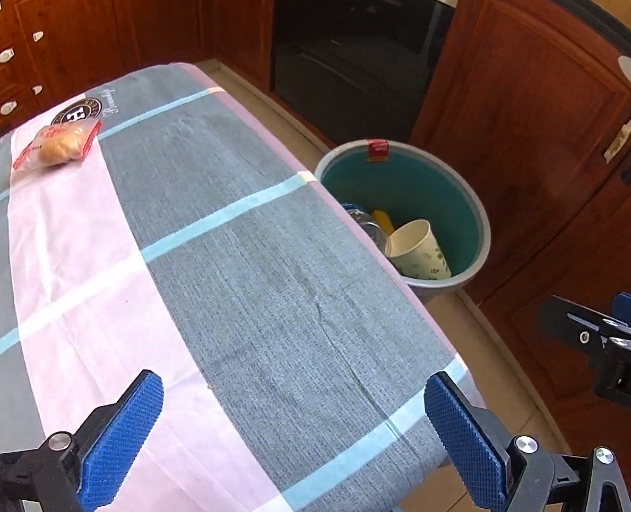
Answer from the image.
**How much farther from the viewer is the oven located at column 354, row 47 than the table located at column 248, row 286?
a. 17.1 inches
b. 25.6 inches**
a. 17.1 inches

**Based on this photo, what's the distance between the oven located at column 354, row 47 and the table located at column 248, row 286?
a. 17.8 inches
b. 7.5 inches
c. 27.4 inches
d. 11.5 inches**
c. 27.4 inches

**What's the camera's distance to pixel column 233, row 473?
a. 1.4 inches
b. 6.3 inches
c. 13.1 inches
d. 3.0 inches**
b. 6.3 inches

